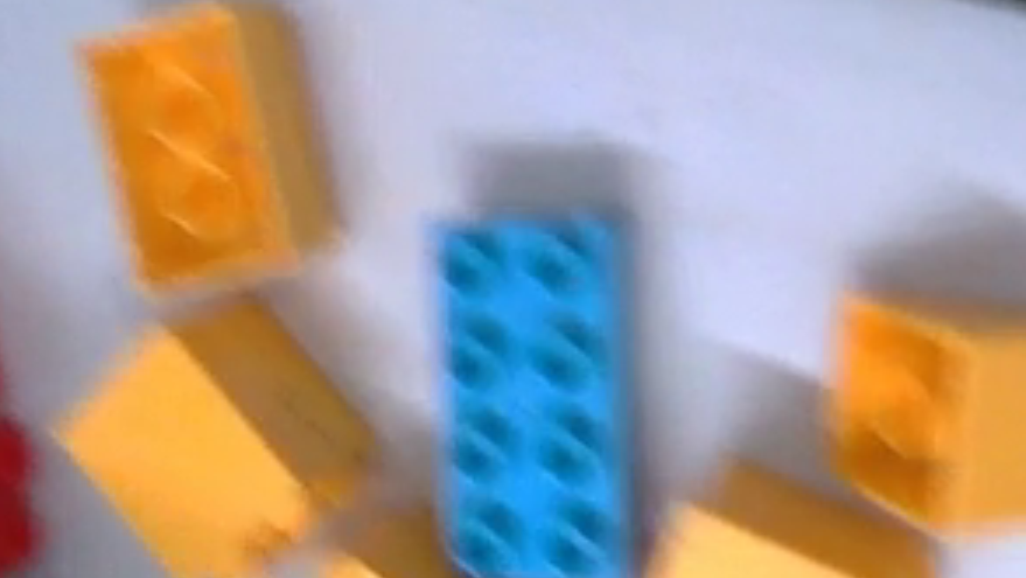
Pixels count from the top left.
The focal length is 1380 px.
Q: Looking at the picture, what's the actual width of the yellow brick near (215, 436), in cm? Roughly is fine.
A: I'd estimate 4 centimetres.
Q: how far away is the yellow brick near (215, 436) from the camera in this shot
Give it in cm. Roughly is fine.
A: Depth: 24 centimetres.
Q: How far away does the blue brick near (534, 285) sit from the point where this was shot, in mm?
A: 231 millimetres or so.
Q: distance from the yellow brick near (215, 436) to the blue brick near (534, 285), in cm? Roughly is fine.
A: Straight line: 6 centimetres.
